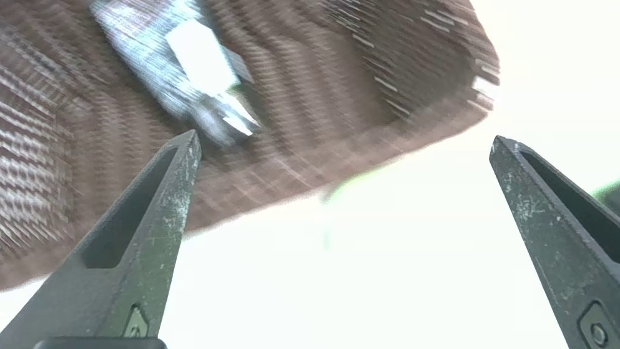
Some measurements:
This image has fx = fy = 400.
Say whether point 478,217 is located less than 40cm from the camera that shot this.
yes

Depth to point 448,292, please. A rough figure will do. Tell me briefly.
The depth is 23cm.

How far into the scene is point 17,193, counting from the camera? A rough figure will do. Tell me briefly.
Approximately 25cm.

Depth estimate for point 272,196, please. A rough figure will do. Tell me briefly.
Somewhere near 17cm.

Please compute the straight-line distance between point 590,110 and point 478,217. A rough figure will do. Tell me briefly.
About 11cm apart.

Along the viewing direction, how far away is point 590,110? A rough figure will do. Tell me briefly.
Estimated at 27cm.

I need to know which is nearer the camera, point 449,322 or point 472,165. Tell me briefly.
That's point 449,322.

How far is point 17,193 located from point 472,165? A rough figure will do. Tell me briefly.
The distance is about 29cm.

